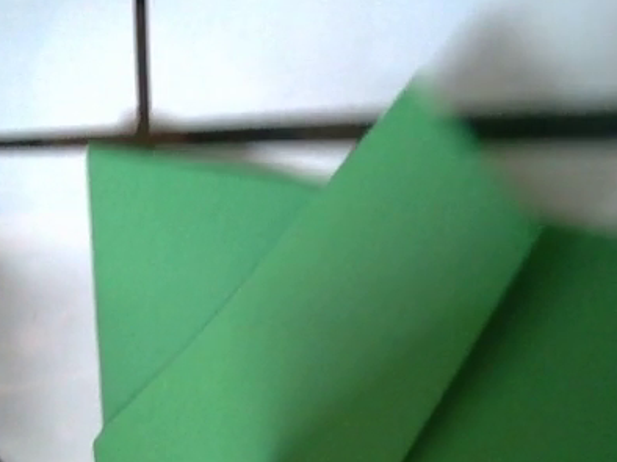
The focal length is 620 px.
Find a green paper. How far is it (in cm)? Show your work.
Location: (306, 390)
Endpoints: (233, 296), (405, 452)
Size in pixels = √((405 - 233)² + (452 - 296)²) = 232 px
Physical size ≈ 3.3 cm
Distance = focal length · physical size / size in pixels = 620 · 3.3 / 232 = 8.8 cm
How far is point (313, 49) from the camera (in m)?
0.08
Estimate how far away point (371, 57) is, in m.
0.07
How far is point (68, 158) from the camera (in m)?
0.13
